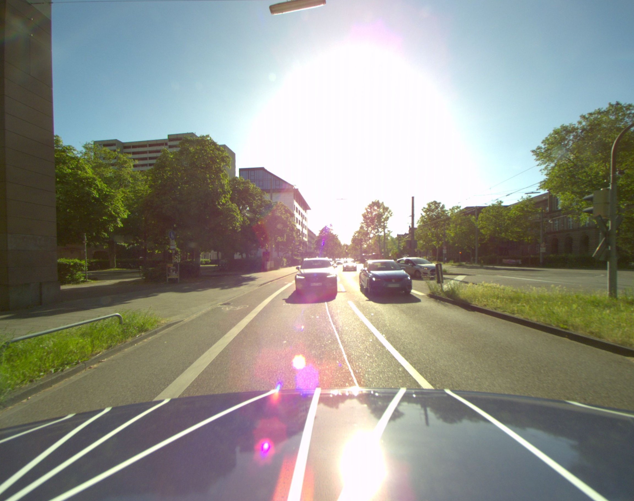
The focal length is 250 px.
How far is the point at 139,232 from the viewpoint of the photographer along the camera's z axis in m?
29.6

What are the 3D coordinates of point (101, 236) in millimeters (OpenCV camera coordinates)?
(-18096, -1108, 21234)

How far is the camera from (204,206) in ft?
56.3

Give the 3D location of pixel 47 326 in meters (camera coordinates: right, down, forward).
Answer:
(-6.69, 1.90, 6.18)

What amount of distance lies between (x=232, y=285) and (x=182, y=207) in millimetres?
6145

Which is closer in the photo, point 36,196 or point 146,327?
point 146,327

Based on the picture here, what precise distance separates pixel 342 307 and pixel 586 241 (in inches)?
3123

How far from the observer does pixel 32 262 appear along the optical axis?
7929mm

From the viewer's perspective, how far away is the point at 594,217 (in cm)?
711

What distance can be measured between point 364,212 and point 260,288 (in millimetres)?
34099

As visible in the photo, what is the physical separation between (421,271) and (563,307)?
10496 millimetres

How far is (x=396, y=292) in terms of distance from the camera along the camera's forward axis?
11.4 metres

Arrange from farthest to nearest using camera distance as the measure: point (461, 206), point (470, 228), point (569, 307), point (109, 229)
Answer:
point (461, 206) > point (470, 228) > point (109, 229) > point (569, 307)

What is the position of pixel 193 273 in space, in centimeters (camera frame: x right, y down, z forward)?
(-988, 190, 2010)

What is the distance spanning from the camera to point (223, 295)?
12.3 m

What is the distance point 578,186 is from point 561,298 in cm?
2846

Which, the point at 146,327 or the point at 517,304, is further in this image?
the point at 517,304

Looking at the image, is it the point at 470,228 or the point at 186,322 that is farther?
the point at 470,228

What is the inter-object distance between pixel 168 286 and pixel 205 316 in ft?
28.6

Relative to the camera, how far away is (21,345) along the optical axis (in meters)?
4.31

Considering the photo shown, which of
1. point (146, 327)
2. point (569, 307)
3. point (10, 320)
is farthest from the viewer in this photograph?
point (10, 320)

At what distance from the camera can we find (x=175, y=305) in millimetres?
9566

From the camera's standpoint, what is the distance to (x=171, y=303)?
32.1 ft
